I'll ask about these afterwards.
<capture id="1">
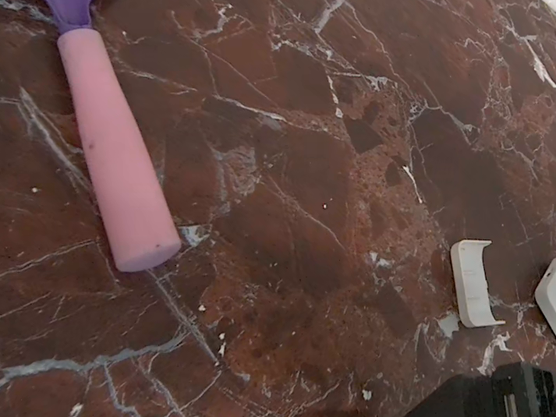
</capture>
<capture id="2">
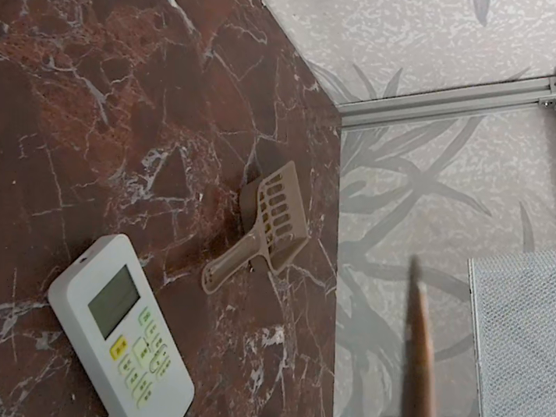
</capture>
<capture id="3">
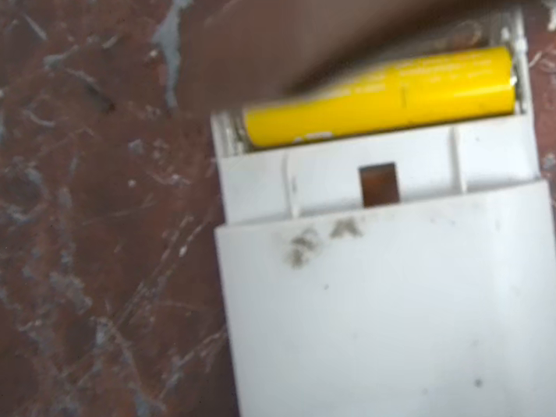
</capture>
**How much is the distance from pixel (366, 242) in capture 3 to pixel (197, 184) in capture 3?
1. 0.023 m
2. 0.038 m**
2.

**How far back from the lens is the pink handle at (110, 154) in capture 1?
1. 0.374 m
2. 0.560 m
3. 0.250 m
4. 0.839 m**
3.

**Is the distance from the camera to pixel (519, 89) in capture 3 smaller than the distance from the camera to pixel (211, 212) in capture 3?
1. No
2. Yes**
2.

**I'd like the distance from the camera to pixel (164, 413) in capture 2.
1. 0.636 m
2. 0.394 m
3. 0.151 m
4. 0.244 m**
2.

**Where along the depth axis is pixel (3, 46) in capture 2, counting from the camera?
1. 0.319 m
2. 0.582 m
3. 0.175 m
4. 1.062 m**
1.

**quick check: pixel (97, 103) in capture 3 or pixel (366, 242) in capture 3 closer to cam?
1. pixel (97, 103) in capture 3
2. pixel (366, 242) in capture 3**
2.

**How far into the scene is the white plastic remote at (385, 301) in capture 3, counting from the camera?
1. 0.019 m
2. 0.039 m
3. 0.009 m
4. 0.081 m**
4.

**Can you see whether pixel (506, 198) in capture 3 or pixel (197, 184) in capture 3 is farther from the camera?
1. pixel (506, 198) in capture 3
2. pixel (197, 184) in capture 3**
2.

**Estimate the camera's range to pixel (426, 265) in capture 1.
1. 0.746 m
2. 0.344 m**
2.

